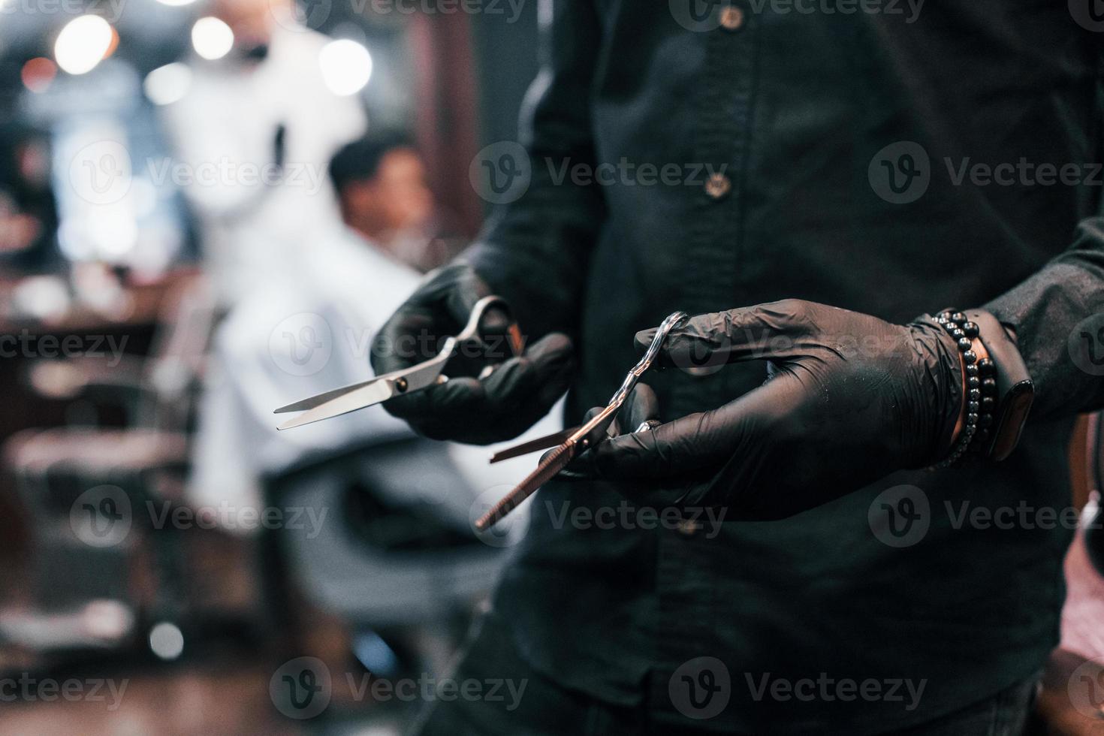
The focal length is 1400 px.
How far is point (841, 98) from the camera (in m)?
0.760
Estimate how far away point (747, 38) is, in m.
0.777
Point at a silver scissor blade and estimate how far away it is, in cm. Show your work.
Position in the image: (373, 390)
Edges: (279, 426), (450, 355)
Apparent size = √((450 − 279)² + (426 − 355)²) = 185 px
Real size ≈ 10.3 cm
Distance = focal length × real size ÷ apparent size = 1400 × 10.3 ÷ 185 = 77.9 cm
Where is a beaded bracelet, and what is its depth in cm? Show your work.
Position in the image: (972, 388)
Edges: (964, 315), (975, 456)
Apparent size = √((975 − 964)² + (456 − 315)²) = 141 px
Real size ≈ 6.7 cm
Distance = focal length × real size ÷ apparent size = 1400 × 6.7 ÷ 141 = 66.5 cm
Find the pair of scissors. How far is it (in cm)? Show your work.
Position in the image: (405, 375)
Edges: (277, 428), (516, 322)
Apparent size = √((516 − 277)² + (428 − 322)²) = 261 px
Real size ≈ 14.7 cm
Distance = focal length × real size ÷ apparent size = 1400 × 14.7 ÷ 261 = 78.9 cm
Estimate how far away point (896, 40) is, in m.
0.743
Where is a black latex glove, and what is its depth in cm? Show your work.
Position in the image: (800, 408)
Edges: (572, 465), (960, 372)
Apparent size = √((960 − 572)² + (465 − 372)²) = 399 px
Real size ≈ 18.3 cm
Distance = focal length × real size ÷ apparent size = 1400 × 18.3 ÷ 399 = 64.2 cm
